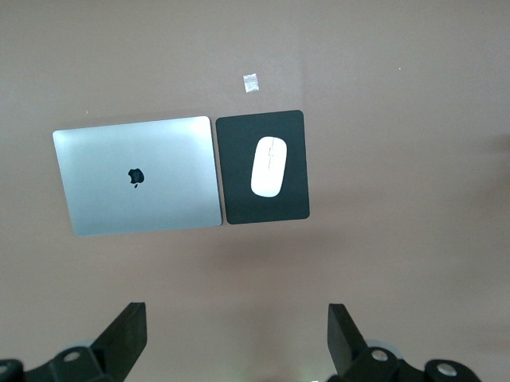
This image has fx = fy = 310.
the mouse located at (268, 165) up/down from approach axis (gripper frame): 7.9 cm up
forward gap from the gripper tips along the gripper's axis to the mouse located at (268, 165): 43.0 cm
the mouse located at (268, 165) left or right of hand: right
